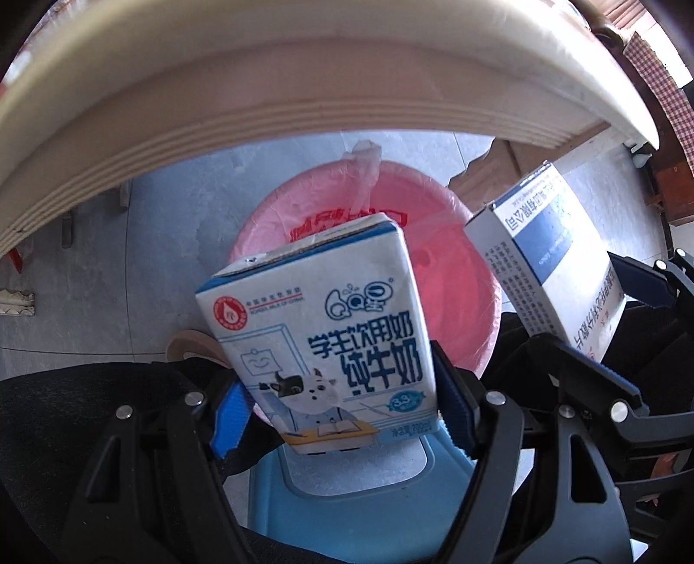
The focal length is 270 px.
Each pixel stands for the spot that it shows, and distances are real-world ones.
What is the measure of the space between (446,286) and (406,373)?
0.826ft

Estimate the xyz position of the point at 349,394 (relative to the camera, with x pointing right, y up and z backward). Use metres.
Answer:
(0.001, -0.038, -0.083)

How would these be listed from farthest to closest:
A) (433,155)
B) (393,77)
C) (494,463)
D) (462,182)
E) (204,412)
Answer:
(433,155)
(462,182)
(393,77)
(204,412)
(494,463)

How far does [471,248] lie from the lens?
0.25 m

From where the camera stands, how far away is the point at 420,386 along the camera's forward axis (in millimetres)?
82

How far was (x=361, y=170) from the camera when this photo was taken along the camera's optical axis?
0.739 feet

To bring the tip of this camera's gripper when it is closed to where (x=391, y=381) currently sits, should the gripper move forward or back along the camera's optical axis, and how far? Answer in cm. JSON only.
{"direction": "back", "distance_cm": 4.9}

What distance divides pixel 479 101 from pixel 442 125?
0.03 metres

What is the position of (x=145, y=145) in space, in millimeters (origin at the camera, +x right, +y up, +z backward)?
(-104, 68, -94)

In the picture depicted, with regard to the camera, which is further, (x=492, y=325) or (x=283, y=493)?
(x=283, y=493)

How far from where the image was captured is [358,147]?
219mm

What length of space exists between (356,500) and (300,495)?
0.07 metres

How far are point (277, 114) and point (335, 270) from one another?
9.6 cm

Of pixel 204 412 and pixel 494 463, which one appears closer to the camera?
pixel 494 463

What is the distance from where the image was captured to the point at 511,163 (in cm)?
25.4

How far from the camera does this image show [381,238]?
66mm

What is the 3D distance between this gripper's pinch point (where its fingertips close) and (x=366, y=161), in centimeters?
16.5

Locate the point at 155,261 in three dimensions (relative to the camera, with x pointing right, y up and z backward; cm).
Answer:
(-39.3, 3.6, -44.5)

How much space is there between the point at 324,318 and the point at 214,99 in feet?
0.34

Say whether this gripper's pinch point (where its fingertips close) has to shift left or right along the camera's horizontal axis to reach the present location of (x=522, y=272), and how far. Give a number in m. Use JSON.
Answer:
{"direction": "right", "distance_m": 0.061}

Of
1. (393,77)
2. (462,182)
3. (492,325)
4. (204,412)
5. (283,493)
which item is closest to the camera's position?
(204,412)

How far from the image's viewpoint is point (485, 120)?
0.14 meters

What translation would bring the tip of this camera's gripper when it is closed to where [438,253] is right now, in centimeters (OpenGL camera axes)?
(10.9, 6.6, -17.3)

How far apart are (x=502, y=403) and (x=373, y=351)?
4.6 centimetres

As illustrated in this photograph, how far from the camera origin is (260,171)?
0.49m

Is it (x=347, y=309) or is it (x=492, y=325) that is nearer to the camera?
(x=347, y=309)

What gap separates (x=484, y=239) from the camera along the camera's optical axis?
8.6 centimetres
